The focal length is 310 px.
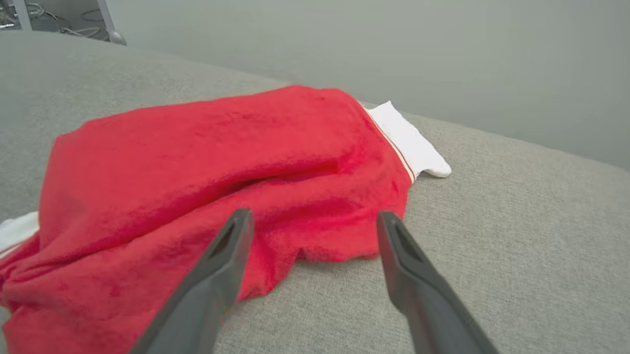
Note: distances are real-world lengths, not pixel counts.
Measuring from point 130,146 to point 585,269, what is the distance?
0.325 m

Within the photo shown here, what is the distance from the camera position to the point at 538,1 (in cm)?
41.6

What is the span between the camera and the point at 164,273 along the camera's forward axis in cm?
14.8

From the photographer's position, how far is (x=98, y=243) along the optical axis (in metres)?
0.139

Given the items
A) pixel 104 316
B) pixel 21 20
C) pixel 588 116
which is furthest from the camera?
pixel 21 20

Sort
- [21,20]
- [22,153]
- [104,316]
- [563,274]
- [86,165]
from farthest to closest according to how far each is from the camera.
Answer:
[21,20], [22,153], [563,274], [86,165], [104,316]

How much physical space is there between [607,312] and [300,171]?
23.2 centimetres

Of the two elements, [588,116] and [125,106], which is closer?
[125,106]

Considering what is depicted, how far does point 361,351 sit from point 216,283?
129 mm

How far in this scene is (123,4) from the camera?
677 millimetres

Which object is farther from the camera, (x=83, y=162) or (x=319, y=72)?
(x=319, y=72)

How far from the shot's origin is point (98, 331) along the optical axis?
132 millimetres

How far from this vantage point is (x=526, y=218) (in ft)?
0.857

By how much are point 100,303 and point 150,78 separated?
0.302m

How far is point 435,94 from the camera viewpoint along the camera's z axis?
54.8 centimetres

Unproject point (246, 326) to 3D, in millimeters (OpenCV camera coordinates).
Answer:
(-40, 87, 172)

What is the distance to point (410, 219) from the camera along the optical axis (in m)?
0.242

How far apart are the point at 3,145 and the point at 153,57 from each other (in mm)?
210

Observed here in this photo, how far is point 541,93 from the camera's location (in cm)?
48.5

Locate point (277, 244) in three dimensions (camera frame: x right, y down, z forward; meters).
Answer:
(-0.023, 0.042, 0.186)

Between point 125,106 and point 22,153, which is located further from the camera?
point 125,106

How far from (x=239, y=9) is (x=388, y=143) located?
483 millimetres

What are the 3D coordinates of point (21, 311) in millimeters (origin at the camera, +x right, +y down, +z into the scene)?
(-141, 64, 134)
